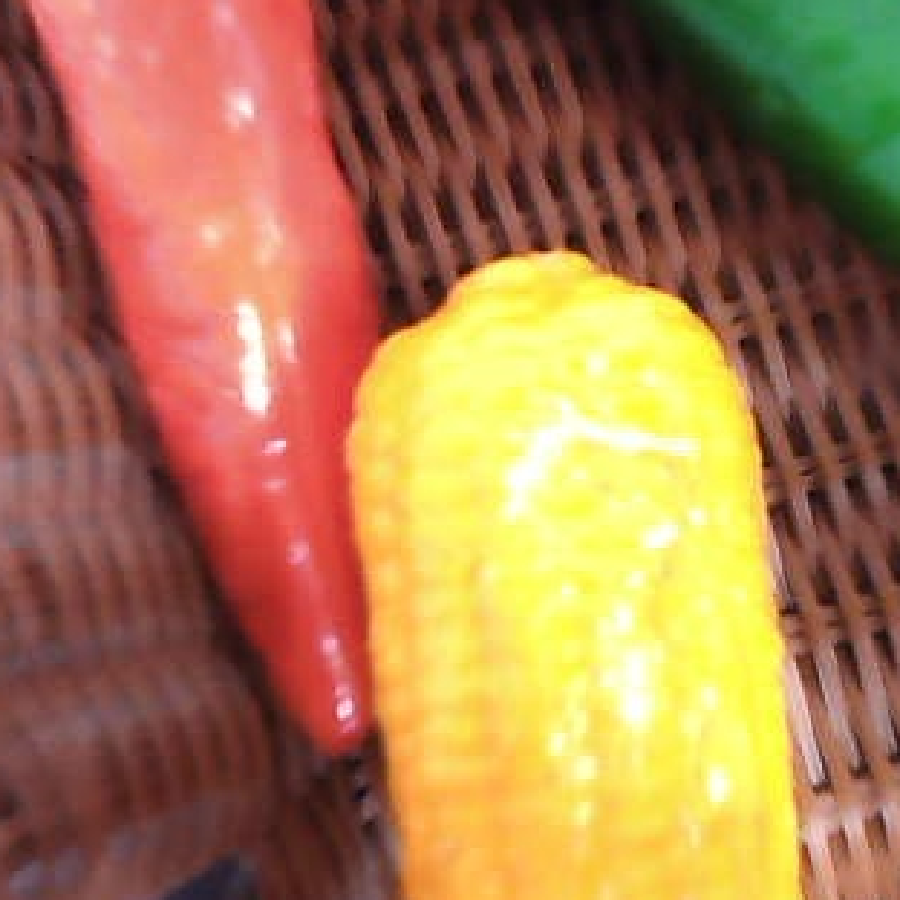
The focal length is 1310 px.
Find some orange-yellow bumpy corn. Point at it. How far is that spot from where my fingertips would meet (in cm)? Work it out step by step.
Where the fingertips would meet: at (594, 887), depth ≈ 12.3 cm
Orange-yellow bumpy corn: at (552, 439), depth ≈ 13.5 cm
Ahead = object depth - fingertip depth = 13.5 - 12.3 = 1.2 cm
Right of the fingertips ≈ -0.4 cm
Down from the fingertips ≈ -4.3 cm
Straight-line distance = √(ahead² + right² + down²) = √(1.2² + (-0.4)² + (-4.3)²) = 4.5 cm
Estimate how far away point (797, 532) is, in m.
0.182
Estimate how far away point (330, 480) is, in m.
0.160
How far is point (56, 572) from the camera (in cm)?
14.9
